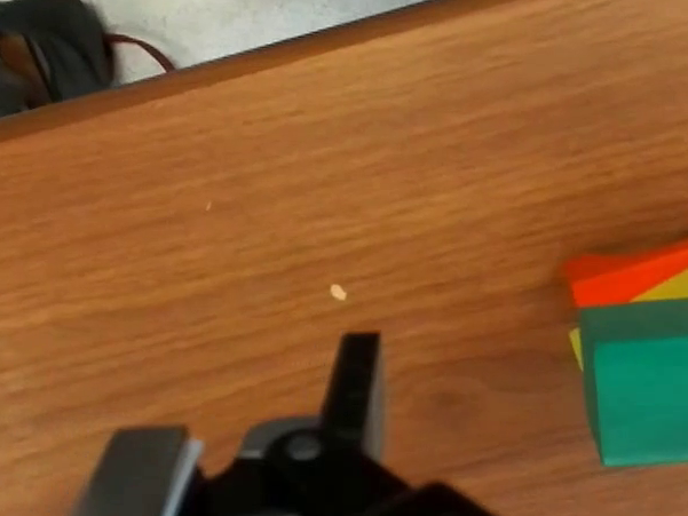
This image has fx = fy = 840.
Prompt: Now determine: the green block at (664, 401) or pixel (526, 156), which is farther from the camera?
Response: pixel (526, 156)

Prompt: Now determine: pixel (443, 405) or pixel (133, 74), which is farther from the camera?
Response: pixel (133, 74)

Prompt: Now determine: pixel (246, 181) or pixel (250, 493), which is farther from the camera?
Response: pixel (246, 181)

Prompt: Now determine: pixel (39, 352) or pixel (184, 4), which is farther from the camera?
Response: pixel (184, 4)

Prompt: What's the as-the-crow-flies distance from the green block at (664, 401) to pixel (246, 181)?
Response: 15.1 cm

